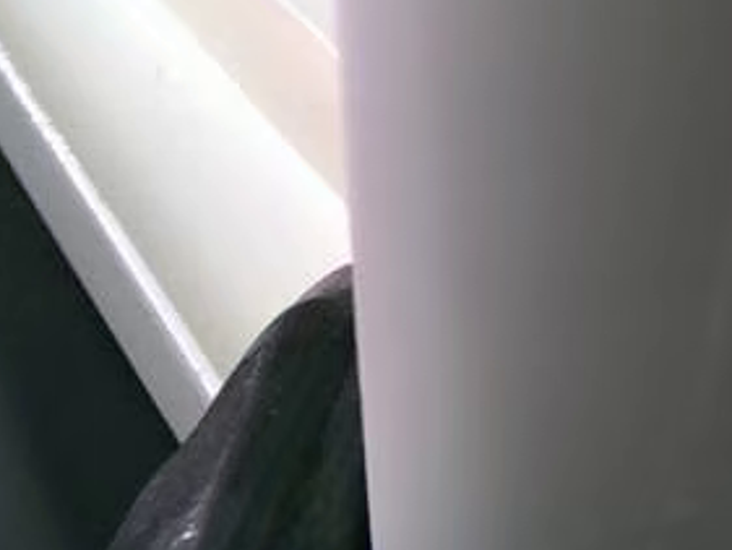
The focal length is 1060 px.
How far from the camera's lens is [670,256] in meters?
0.051

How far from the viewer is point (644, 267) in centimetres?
5.2

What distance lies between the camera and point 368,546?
0.063 metres

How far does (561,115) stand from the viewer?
0.049m

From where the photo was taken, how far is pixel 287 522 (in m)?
0.061

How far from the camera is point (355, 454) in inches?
2.57

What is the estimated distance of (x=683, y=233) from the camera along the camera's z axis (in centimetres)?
5.0

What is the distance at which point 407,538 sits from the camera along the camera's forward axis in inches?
2.39

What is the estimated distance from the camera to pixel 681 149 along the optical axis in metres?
0.048
